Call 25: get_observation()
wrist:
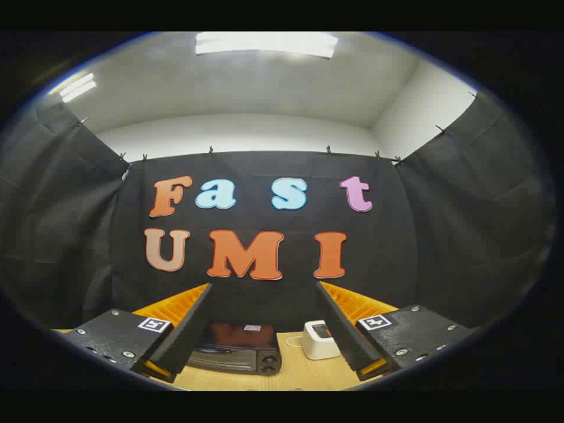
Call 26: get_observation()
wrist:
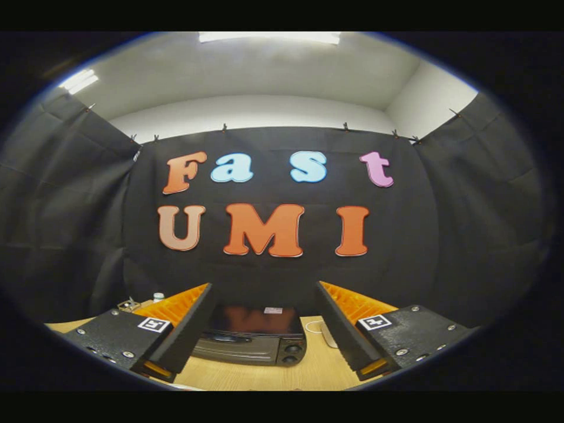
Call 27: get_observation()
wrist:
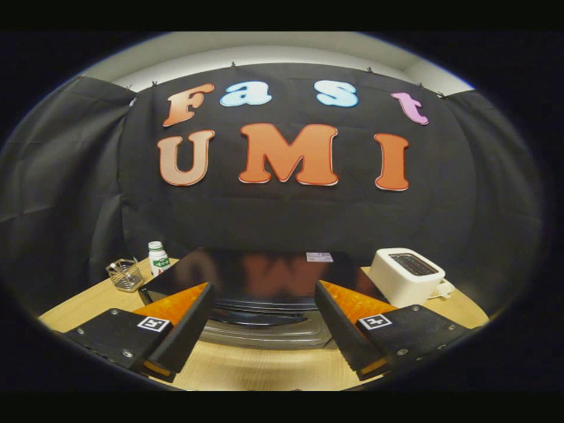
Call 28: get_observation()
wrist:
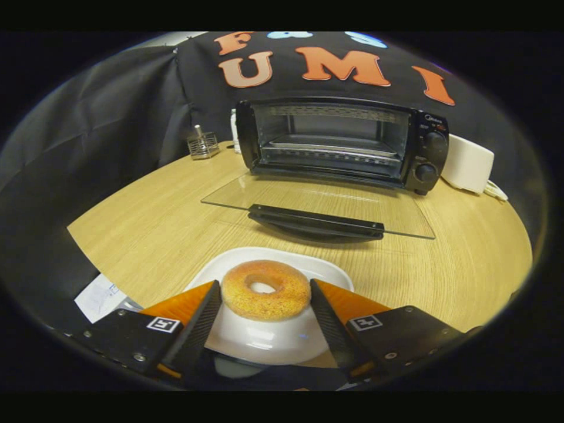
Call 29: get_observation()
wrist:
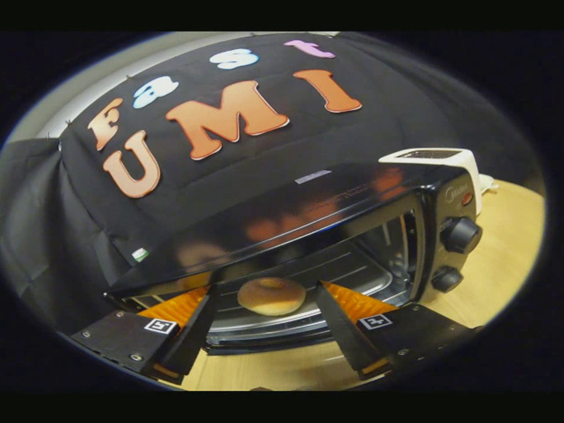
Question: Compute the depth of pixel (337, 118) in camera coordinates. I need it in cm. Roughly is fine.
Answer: 57 cm

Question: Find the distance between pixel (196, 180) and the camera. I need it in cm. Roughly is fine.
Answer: 61 cm

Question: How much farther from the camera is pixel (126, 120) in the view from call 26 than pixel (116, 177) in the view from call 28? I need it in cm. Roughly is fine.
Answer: 96 cm

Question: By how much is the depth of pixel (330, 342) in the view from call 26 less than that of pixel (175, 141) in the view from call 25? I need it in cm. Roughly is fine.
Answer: 128 cm

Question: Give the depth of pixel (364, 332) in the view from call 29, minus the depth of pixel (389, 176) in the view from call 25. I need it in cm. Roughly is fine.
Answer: -102 cm

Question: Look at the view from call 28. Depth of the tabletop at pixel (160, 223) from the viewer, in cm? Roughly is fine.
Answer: 27 cm

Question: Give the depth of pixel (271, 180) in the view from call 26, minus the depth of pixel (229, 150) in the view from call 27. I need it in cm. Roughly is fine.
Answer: 23 cm

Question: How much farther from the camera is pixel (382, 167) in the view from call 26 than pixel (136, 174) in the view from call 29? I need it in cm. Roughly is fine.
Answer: 35 cm

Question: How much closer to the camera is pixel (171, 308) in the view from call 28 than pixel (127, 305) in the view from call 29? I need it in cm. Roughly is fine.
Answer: 4 cm

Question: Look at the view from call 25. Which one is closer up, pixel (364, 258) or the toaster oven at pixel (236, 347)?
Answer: The toaster oven at pixel (236, 347)

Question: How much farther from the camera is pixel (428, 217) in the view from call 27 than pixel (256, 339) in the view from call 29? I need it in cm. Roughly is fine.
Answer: 50 cm

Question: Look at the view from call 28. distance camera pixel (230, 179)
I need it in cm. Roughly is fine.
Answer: 39 cm

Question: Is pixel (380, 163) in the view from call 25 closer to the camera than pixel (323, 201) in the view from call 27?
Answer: Nope

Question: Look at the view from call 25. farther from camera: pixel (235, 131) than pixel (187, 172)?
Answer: Yep

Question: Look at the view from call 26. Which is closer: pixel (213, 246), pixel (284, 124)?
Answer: Pixel (213, 246)

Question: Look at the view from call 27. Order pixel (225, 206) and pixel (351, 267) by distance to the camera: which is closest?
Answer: Pixel (351, 267)

